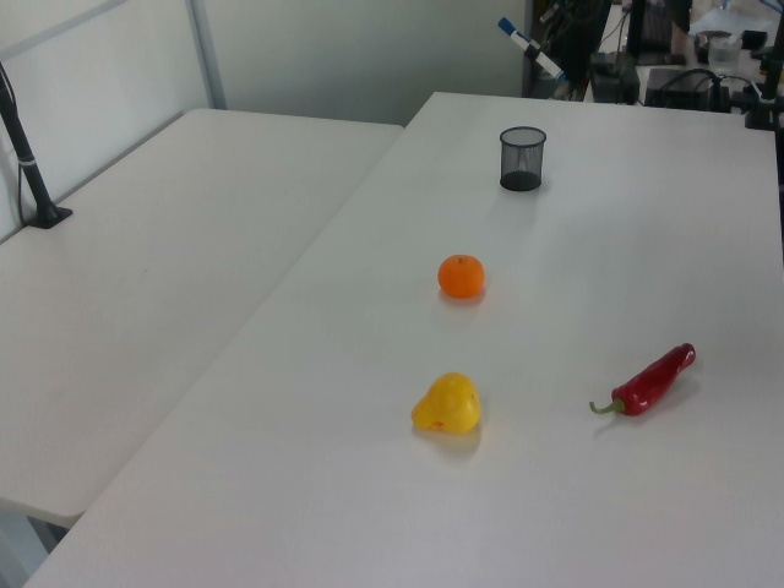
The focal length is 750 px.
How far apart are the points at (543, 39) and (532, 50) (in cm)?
5.2
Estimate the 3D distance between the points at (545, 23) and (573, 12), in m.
0.070
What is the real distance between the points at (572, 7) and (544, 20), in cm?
5.9
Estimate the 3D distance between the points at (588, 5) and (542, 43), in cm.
8.8
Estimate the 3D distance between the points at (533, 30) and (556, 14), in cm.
4.3
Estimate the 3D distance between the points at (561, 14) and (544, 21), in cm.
3.0
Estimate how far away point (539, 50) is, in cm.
121.3
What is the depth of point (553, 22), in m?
1.155
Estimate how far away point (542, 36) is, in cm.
115.3
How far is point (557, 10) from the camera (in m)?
1.133
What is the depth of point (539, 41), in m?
1.170
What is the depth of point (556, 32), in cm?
117.1
